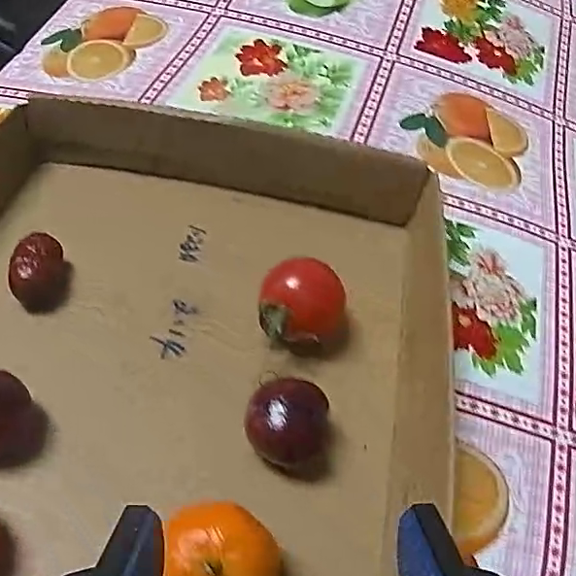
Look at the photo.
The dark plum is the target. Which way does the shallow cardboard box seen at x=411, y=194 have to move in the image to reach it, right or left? left
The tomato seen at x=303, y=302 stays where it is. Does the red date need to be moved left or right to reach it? right
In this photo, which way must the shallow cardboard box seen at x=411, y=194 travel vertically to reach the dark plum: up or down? down
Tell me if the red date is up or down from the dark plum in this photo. up
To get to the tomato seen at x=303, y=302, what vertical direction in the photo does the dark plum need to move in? up
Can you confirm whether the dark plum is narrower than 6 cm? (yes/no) yes
